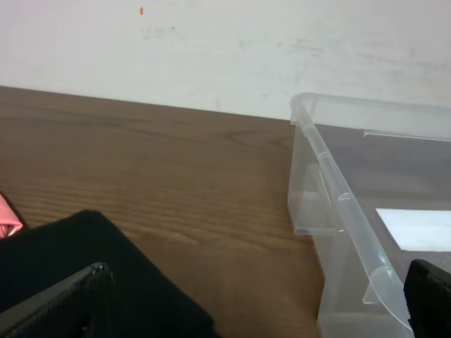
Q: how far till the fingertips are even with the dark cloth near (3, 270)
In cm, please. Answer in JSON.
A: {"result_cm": 8.5}
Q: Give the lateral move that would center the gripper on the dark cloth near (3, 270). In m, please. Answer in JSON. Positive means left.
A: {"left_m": 0.172}
